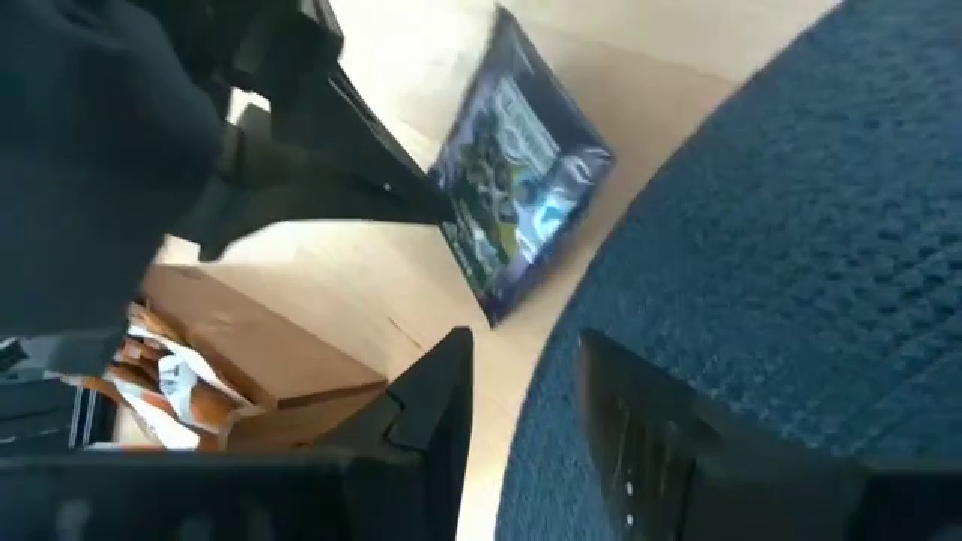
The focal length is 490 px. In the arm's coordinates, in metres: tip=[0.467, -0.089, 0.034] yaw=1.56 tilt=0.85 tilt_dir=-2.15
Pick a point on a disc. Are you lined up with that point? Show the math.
Disc: pixel (520, 173)
Spot straight below the gripper: (612, 341)
Error right in the image ≈ -0.028 m
Error up in the image ≈ 0.051 m
Image right, in the arm's axes = (cos(yaw), sin(yaw)) = (cos(1.56), sin(1.56)) = (0.011, 1.000)
Image up, in the arm's axes = (-sin(yaw), cos(yaw)) = (-1.000, 0.011)
Move = error right × image right + error up × image up = -0.028 × (0.011, 1.000) + 0.051 × (-1.000, 0.011) = (-0.051, -0.027) m
Target = tip + move = (0.467, -0.089) + (-0.051, -0.027) = (0.416, -0.116) m
Length of the move = √((-0.051)² + (-0.027)²) = 0.058 m
Lined up (within 0.02 m)? 0.058 ≥ 0.02, so no
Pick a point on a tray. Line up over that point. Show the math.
Tray: pixel (241, 338)
Spot straight below the gripper: (612, 341)
Error right in the image ≈ -0.156 m
Error up in the image ≈ -0.007 m
Image right, in the arm's axes = (cos(yaw), sin(yaw)) = (cos(1.56), sin(1.56)) = (0.011, 1.000)
Image up, in the arm's axes = (-sin(yaw), cos(yaw)) = (-1.000, 0.011)
Move = error right × image right + error up × image up = -0.156 × (0.011, 1.000) + (-0.007) × (-1.000, 0.011) = (0.005, -0.156) m
Target = tip + move = (0.467, -0.089) + (0.005, -0.156) = (0.472, -0.245) m
Length of the move = √(0.005² + (-0.156)²) = 0.156 m
Lined up before moving (within 0.02 m)? 0.156 ≥ 0.02, so no
